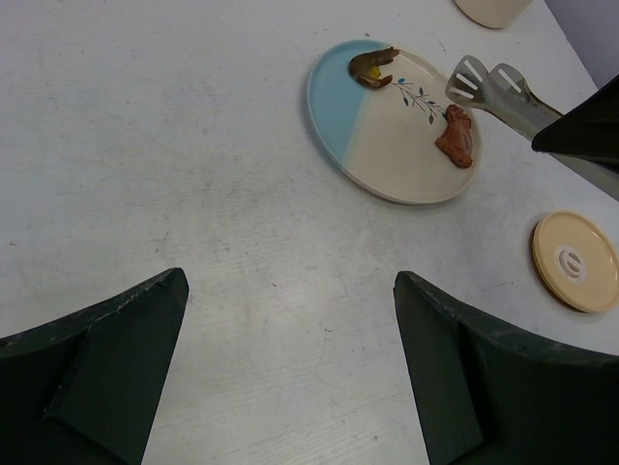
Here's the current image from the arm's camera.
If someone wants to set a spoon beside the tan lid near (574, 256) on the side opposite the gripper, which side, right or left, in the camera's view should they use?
Right.
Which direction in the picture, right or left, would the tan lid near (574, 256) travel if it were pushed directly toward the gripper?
Left.
